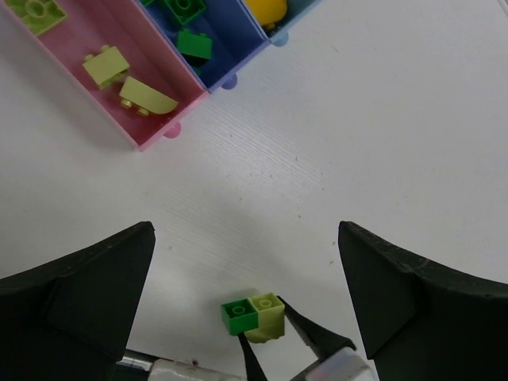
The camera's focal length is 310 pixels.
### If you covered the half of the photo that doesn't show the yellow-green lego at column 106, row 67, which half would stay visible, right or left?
left

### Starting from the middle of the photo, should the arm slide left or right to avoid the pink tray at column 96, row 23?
right

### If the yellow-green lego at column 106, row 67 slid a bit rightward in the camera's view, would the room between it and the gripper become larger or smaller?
smaller

